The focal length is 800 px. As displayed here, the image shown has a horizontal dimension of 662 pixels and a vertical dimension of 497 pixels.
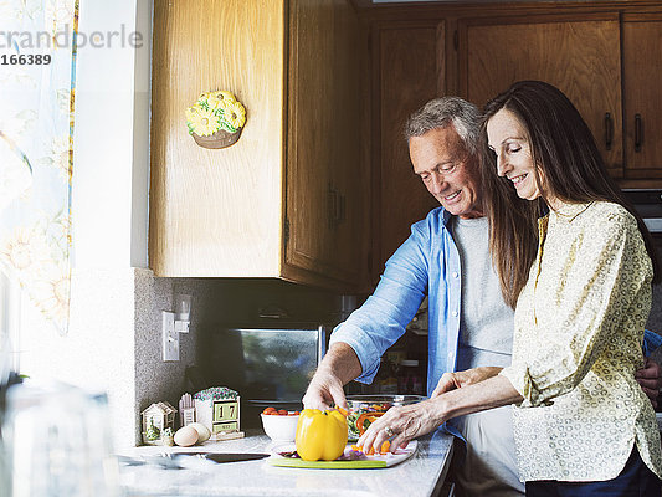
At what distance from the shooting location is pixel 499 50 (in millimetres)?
2838

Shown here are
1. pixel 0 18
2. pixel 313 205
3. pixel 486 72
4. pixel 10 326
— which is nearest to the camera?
pixel 0 18

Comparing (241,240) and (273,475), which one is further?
(241,240)

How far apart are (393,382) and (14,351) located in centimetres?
151

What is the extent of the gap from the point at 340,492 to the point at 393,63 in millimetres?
1928

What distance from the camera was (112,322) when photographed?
174 cm

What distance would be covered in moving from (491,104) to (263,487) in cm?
90

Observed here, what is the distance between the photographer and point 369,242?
286 centimetres

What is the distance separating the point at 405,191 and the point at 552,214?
1.26m

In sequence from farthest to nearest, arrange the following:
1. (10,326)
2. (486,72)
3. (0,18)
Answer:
(486,72) → (10,326) → (0,18)

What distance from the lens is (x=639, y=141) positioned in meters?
2.76

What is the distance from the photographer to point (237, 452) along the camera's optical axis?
1.66 metres

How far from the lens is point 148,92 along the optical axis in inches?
73.0

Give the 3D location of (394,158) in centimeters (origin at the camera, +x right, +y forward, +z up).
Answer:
(23, 287, 32)

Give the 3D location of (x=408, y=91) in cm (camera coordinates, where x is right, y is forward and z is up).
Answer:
(28, 287, 57)

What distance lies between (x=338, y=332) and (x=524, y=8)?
1.50 m

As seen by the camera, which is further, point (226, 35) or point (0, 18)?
point (226, 35)

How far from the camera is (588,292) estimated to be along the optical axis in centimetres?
136

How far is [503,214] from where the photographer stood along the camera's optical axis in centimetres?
192

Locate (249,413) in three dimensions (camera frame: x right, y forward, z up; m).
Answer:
(-0.21, 2.07, -0.43)

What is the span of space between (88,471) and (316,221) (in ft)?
5.54

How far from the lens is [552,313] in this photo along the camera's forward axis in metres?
1.44

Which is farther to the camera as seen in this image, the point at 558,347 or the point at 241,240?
the point at 241,240
